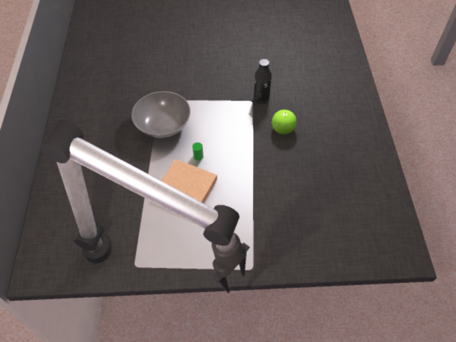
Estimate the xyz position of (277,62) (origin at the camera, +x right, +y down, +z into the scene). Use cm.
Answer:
(17.8, -39.1, 168.5)

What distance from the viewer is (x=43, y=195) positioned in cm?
136.6

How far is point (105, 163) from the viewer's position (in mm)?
836

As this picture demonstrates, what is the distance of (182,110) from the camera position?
4.986 feet

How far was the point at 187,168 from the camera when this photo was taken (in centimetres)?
138.8

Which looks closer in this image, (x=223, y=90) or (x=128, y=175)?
(x=128, y=175)

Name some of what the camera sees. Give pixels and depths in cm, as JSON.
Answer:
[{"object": "cylinder", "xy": [197, 151], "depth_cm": 139.7}, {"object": "bottle", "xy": [262, 83], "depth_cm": 148.9}]

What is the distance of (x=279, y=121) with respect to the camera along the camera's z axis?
144.2 centimetres

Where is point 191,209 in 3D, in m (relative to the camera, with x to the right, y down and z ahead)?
(-0.067, 0.071, 0.859)

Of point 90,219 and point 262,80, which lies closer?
point 90,219

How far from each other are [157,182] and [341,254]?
0.620 meters

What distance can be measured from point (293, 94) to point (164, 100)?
17.14 inches

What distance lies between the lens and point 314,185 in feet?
4.526

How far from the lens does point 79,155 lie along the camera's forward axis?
83.0 cm

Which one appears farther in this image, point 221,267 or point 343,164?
point 343,164

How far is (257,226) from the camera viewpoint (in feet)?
4.276

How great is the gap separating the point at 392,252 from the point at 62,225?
0.909 meters

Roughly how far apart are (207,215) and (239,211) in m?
0.473
